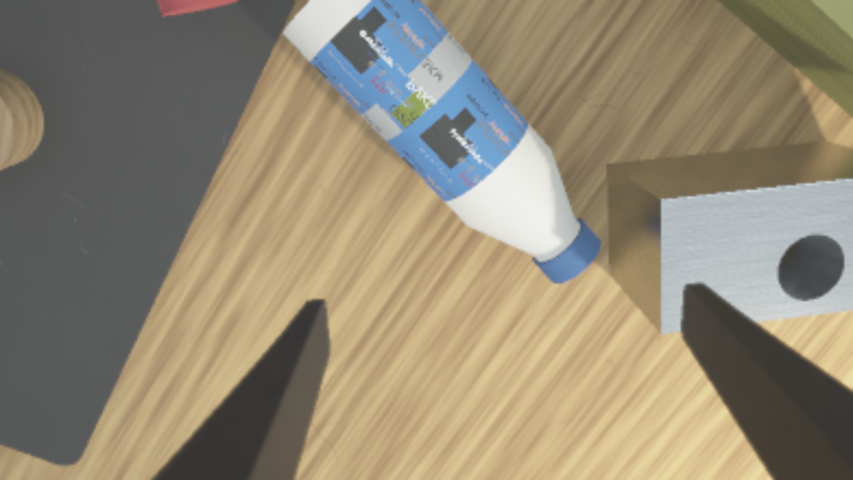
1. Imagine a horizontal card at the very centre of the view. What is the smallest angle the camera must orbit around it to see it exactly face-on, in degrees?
18°.
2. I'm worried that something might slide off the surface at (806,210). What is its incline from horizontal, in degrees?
0°.
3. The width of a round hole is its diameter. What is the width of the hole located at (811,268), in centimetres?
2.9 cm.
